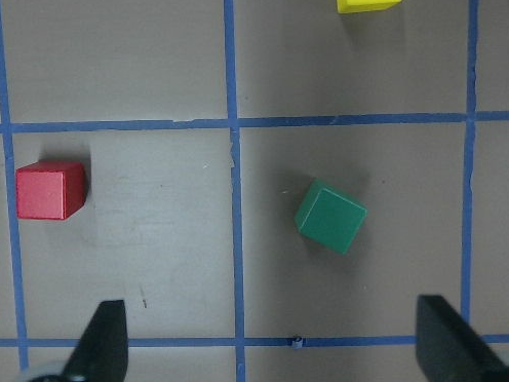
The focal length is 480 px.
the red block offset from fingertips along pointing direction	29.4 centimetres
fingertips to the green cube	30.1 centimetres
